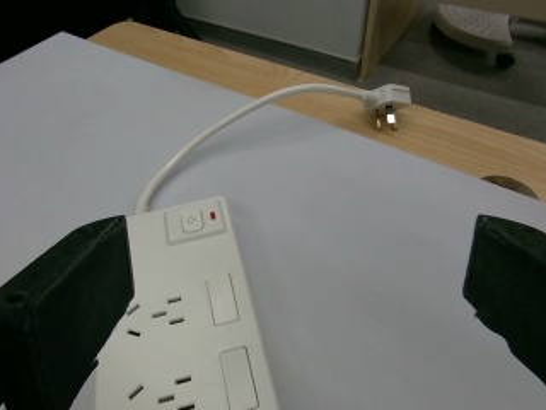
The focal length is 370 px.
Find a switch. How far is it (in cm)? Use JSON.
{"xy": [234, 357], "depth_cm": 18.5}
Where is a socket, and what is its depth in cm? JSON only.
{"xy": [181, 357], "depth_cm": 18.7}
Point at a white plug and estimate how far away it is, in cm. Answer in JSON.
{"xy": [389, 98], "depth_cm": 33.3}
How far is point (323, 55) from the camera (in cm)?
146.0
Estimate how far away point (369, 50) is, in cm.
136.6
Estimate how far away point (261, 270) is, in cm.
24.4
